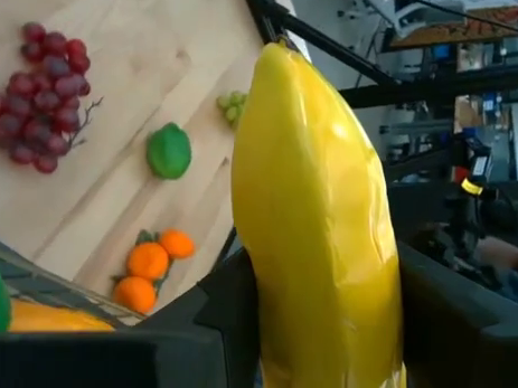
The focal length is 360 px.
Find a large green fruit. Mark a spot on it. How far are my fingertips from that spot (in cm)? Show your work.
Where the fingertips would meet: at (324, 253), depth ≈ 11.0 cm
Large green fruit: at (169, 143), depth ≈ 43.3 cm
Forward = object depth - fingertip depth = 43.3 - 11.0 = 32.3 cm
Right of the fingertips ≈ -15.5 cm
Down from the fingertips ≈ -7.5 cm
Distance = sqrt(forward^2 + right^2 + down^2) = sqrt(32.3^2 + (-15.5)^2 + (-7.5)^2) = 36.6 cm
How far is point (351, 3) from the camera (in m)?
3.81
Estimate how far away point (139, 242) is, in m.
0.44
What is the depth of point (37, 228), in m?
0.33
